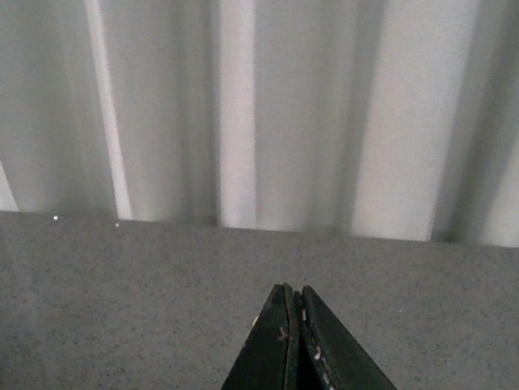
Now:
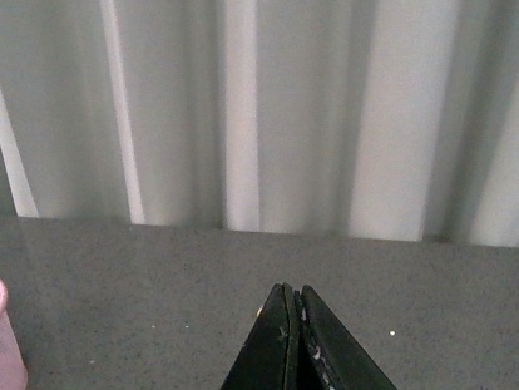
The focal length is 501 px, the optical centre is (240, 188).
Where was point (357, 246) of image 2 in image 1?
[361, 246]
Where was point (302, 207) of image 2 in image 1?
[302, 203]
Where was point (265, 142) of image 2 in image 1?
[262, 133]
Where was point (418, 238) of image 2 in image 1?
[426, 238]
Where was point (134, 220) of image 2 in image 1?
[121, 215]
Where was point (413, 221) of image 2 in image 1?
[421, 219]
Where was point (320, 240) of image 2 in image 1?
[321, 239]
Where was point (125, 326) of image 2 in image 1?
[109, 337]
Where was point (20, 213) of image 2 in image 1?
out of view
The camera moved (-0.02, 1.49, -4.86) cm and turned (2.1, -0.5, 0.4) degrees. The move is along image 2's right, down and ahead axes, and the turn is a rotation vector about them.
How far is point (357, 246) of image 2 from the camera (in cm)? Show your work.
Match in image 1: (361, 246)
Lens distortion: small
Corrected for the turn = (361, 246) rotated by (-2.1, 0.5, -0.4) degrees = (367, 264)
Disparity in y = 264 - 246 = 18 px
Pixels from centre = 264 - 188 = 76 px
Depth = (focal length · move down - pixels from centre · move ahead) / disparity = (501 · 1.49 - 76 · (-4.86)) / 18 = (746.49 - (-369.36)) / 18 = 1115.85 / 18 = 62.0 cm
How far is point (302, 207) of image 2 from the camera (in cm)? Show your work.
Match in image 1: (302, 203)
Lens distortion: small
Corrected for the turn = (302, 203) rotated by (-2.1, 0.5, -0.4) degrees = (307, 221)
Disparity in y = 221 - 207 = 14 px
Pixels from centre = 221 - 188 = 33 px
Depth = (focal length · move down - pixels from centre · move ahead) / disparity = (501 · 1.49 - 33 · (-4.86)) / 14 = (746.49 - (-160.38)) / 14 = 906.87 / 14 = 64.8 cm
